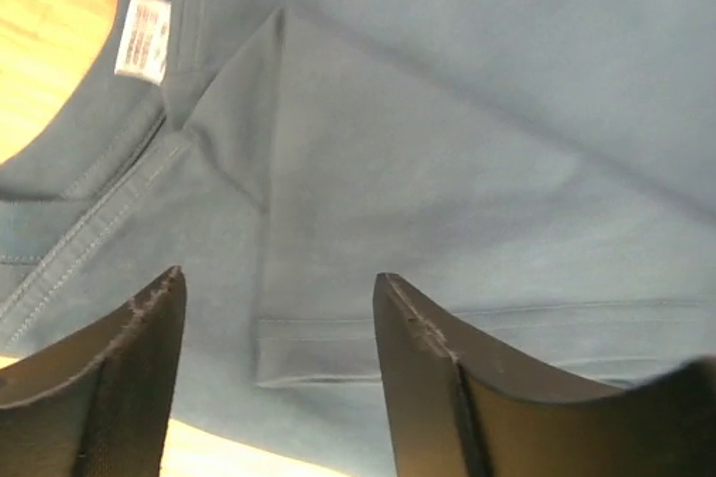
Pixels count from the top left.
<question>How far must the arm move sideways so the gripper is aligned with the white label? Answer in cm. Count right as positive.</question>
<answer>-4.9</answer>
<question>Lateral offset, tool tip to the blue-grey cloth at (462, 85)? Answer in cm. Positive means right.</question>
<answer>6.5</answer>
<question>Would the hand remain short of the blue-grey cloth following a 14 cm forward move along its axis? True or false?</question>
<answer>false</answer>
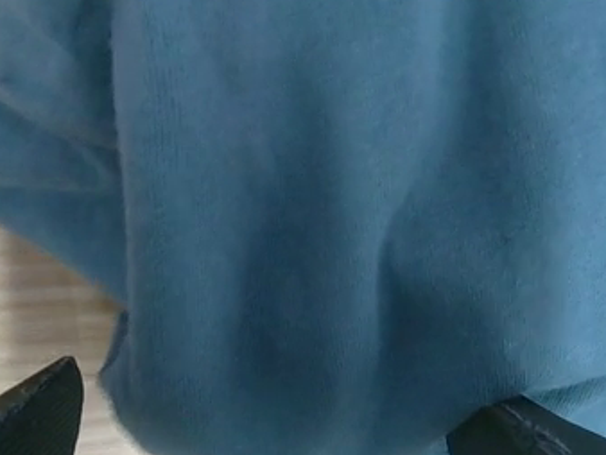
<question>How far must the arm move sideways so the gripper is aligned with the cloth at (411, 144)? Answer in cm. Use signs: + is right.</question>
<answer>2.5</answer>
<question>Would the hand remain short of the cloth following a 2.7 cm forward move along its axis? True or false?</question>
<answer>false</answer>
